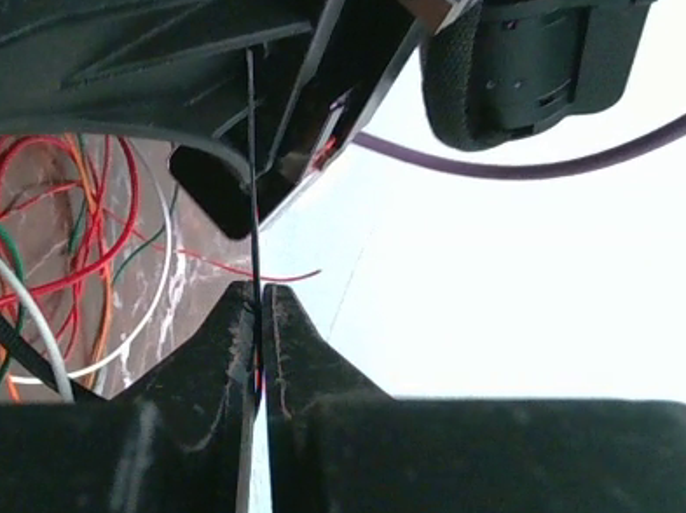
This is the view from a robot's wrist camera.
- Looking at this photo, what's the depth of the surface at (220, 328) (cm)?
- 11.1 centimeters
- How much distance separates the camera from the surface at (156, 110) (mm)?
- 141 millimeters
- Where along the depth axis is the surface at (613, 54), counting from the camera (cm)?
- 21.8 centimeters
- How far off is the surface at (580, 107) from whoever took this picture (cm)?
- 23.8 centimeters
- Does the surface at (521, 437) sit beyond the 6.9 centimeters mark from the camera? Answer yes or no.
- no
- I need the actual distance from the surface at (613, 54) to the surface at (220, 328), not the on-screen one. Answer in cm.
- 16.6 centimeters
